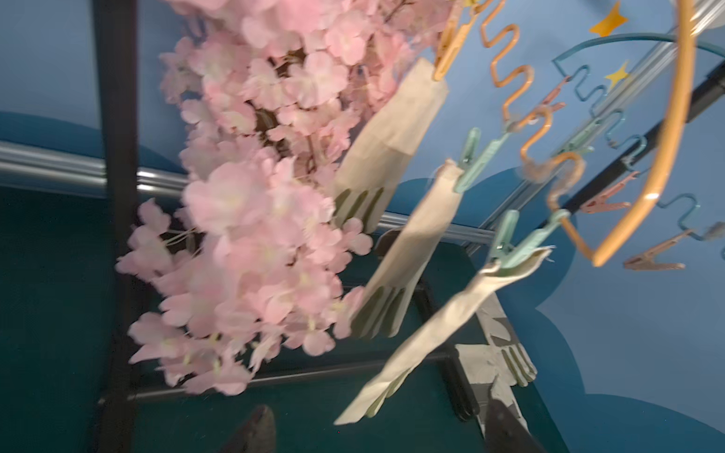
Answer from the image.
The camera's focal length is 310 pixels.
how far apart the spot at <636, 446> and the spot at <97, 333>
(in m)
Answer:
about 0.98m
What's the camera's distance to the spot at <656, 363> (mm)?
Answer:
about 600mm
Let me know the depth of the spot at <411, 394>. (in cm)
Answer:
about 58cm
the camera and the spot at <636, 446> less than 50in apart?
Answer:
yep
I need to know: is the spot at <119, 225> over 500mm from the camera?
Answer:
nope
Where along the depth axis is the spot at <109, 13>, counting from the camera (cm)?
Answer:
about 16cm
